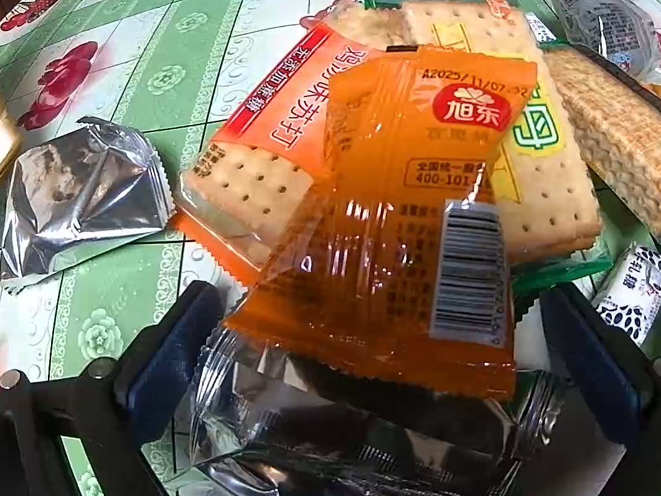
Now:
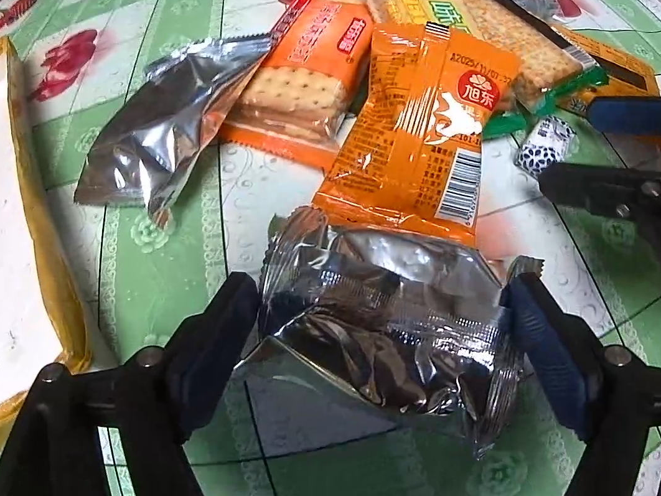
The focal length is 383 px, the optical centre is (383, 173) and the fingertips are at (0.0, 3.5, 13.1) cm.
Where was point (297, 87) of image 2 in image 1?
[271, 190]
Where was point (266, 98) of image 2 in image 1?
[227, 198]
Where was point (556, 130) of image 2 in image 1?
[649, 277]
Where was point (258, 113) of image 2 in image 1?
[216, 219]
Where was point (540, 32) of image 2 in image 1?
out of view
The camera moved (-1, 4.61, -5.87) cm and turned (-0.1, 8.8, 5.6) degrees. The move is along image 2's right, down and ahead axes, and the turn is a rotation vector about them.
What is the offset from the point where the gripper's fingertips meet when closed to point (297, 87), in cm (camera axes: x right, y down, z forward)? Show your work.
Match in image 1: (271, 190)
Lens distortion: small
Without the rotation = (271, 190) rotated by (0.1, -8.8, -5.6) degrees = (206, 205)
Disparity in y = 205 - 87 = 118 px
Pixels from centre = 205 - 173 = 32 px
Depth = (focal length × move down - pixels from centre × move ahead) / disparity = (383 × 4.61 - 32 × (-5.87)) / 118 = (1765.63 - (-187.84)) / 118 = 1953.47 / 118 = 16.6 cm
Right of the camera = (x - centre x) × depth / focal length = (297 - 383) × 16.6 / 383 = -3.7 cm
Down from the camera = (y - centre y) × depth / focal length = (87 - 173) × 16.6 / 383 = -3.7 cm
Offset = (right, down, depth) - fingertips = (-3.7, -3.7, 16.6) - (0.0, 3.5, 13.1) = (-3.7, -7.2, 3.5) cm
Between the fingers? no
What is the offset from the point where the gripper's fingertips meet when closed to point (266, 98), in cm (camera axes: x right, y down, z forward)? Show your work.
Match in image 1: (227, 198)
Lens distortion: small
Without the rotation = (227, 198) rotated by (0.1, -8.8, -5.6) degrees = (157, 219)
Disparity in y = 219 - 98 = 121 px
Pixels from centre = 219 - 173 = 46 px
Depth = (focal length × move down - pixels from centre × move ahead) / disparity = (383 × 4.61 - 46 × (-5.87)) / 121 = (1765.63 - (-270.02)) / 121 = 2035.65 / 121 = 16.8 cm
Right of the camera ≈ -5.4 cm
Down from the camera ≈ -3.5 cm
Offset = (right, down, depth) - fingertips = (-5.4, -3.5, 16.8) - (0.0, 3.5, 13.1) = (-5.4, -7.0, 3.7) cm
Between the fingers? no
